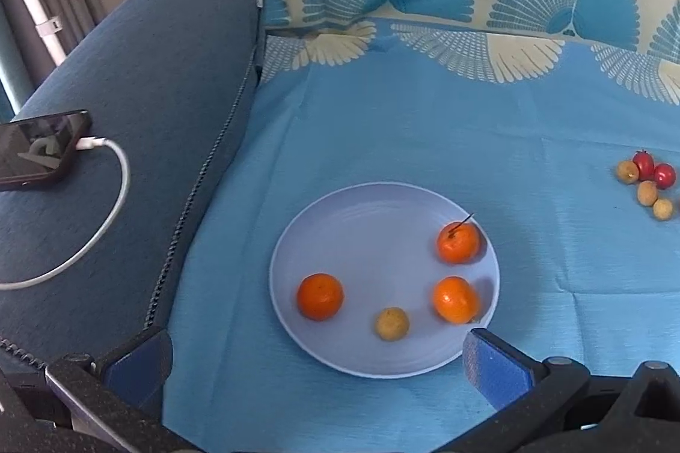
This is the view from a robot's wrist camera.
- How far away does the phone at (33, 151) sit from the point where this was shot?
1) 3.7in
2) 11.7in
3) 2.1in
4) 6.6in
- 2) 11.7in
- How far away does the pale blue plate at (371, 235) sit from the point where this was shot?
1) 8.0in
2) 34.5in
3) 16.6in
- 3) 16.6in
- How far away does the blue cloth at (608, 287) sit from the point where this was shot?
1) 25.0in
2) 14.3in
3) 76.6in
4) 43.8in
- 2) 14.3in
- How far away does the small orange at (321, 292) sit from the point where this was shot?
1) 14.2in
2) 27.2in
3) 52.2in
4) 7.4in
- 1) 14.2in
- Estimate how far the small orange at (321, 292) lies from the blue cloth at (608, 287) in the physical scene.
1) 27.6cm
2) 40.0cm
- 1) 27.6cm
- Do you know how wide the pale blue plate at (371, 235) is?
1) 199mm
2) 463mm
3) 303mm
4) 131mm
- 1) 199mm
